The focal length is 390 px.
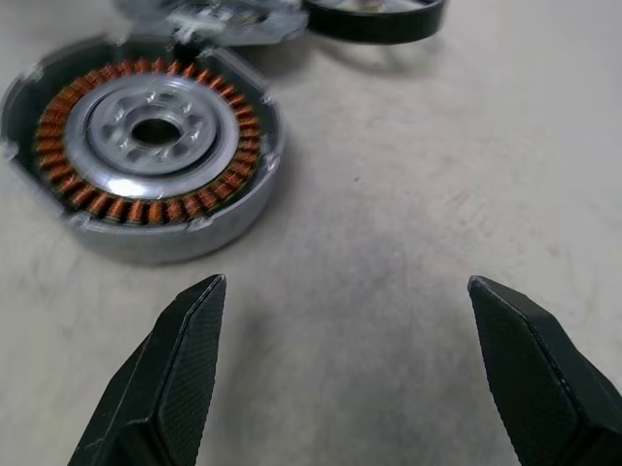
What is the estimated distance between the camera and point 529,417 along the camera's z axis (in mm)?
73

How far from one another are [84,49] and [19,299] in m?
0.09

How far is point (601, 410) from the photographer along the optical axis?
0.198 feet

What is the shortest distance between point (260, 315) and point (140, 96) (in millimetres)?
87

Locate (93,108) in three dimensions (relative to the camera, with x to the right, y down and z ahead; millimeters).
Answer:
(-72, -42, 128)

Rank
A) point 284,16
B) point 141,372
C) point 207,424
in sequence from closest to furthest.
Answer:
point 141,372 → point 207,424 → point 284,16

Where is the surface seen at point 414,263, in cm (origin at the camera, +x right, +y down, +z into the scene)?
(3.9, 1.2, 14.3)

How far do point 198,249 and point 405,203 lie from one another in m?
0.08

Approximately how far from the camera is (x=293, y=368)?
11.4 centimetres

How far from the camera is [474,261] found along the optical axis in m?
0.15

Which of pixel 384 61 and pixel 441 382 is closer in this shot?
pixel 441 382

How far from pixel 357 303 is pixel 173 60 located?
0.12 m

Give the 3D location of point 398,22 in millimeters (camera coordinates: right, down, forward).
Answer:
(43, -100, 184)

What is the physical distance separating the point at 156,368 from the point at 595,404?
72 millimetres

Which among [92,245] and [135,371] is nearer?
[135,371]

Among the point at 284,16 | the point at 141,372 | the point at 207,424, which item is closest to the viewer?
the point at 141,372

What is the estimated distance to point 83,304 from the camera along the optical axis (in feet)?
0.38

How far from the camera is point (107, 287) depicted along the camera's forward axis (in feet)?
0.40

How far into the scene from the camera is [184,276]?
127 millimetres

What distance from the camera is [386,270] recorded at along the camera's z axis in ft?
0.46

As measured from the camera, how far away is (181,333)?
2.89 inches

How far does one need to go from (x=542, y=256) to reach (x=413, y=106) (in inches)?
3.54

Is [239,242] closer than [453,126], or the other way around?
[239,242]
